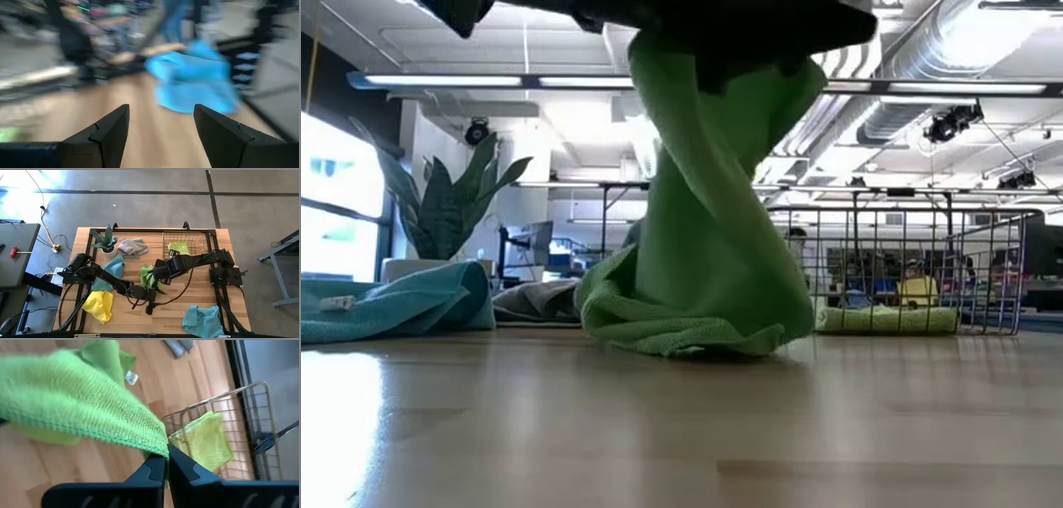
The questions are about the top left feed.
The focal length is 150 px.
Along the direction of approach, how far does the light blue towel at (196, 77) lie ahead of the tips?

26.6 cm from the fingertips.

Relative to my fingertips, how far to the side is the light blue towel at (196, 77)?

Should be 10.3 cm right.

